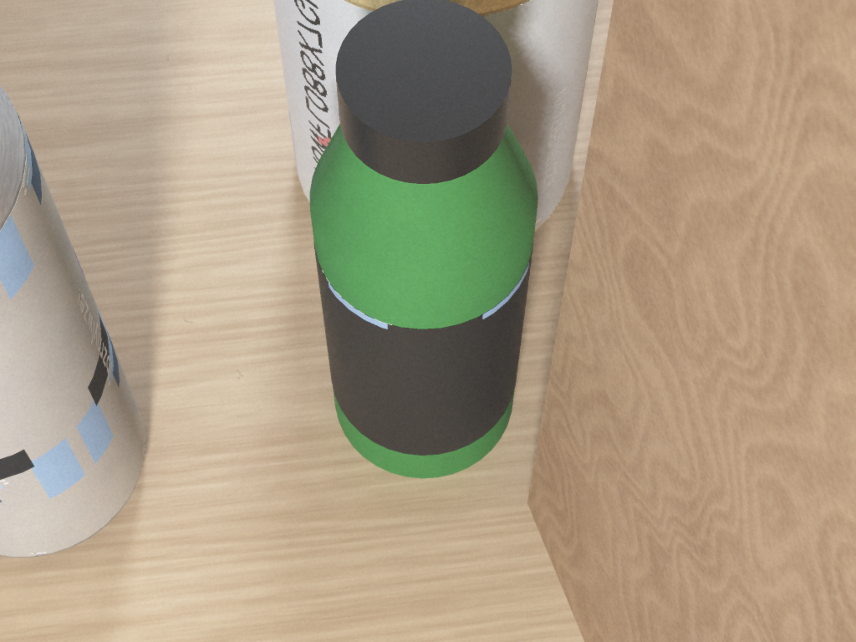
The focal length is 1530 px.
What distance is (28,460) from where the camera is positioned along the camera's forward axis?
312 millimetres

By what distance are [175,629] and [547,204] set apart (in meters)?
0.139

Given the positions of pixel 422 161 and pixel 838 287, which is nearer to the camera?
pixel 838 287

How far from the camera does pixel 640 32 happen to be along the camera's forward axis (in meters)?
0.194

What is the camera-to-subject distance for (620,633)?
12.32 inches

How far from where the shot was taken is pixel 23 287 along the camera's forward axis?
0.269m

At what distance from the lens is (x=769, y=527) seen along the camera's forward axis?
205 mm

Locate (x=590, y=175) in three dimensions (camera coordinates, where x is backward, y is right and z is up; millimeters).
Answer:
(-234, 25, 22)

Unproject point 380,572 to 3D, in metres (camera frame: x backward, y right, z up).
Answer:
(-0.360, -0.011, -0.059)

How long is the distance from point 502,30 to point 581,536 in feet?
0.346

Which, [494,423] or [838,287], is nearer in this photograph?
[838,287]

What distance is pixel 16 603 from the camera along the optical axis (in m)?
0.356

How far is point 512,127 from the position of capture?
1.124ft

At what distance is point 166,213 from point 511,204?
147mm

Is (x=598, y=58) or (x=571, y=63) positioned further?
(x=598, y=58)

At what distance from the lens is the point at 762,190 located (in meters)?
0.172

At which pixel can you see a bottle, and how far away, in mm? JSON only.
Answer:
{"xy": [423, 238], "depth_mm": 277}

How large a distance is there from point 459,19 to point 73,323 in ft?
0.314
